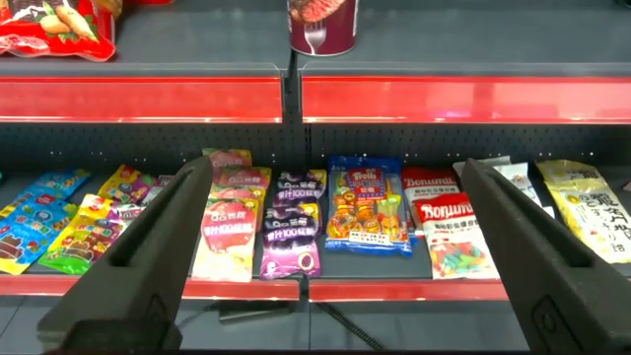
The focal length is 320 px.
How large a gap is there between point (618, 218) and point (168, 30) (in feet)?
2.811

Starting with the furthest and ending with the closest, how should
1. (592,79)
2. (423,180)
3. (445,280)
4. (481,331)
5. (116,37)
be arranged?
(481,331) → (423,180) → (445,280) → (116,37) → (592,79)

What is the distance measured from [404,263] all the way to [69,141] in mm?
780

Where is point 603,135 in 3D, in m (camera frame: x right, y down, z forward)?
(0.644, -0.110, 0.707)

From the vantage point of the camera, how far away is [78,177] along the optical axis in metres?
0.755

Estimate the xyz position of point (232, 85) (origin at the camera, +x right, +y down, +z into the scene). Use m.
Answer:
(-0.070, -0.087, 0.281)

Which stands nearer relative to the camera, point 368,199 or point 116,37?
point 116,37

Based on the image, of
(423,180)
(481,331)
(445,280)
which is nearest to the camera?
(445,280)

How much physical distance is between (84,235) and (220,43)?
0.547m

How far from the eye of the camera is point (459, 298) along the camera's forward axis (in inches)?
23.31

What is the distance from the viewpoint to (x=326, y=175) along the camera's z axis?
0.723m

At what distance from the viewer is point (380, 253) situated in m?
0.611

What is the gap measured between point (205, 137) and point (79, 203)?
31.4 cm

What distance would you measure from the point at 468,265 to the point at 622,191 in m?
0.447

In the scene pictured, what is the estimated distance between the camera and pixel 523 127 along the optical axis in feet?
2.272

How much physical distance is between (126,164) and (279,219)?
0.421 metres

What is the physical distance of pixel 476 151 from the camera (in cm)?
74.3

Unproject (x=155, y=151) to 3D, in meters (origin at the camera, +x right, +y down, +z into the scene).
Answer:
(-0.367, -0.079, 0.754)

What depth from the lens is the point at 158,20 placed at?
366 mm

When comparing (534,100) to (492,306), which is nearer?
(534,100)

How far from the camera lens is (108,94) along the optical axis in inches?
11.40

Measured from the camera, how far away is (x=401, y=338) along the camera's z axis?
2.938ft

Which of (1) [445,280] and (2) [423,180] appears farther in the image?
(2) [423,180]
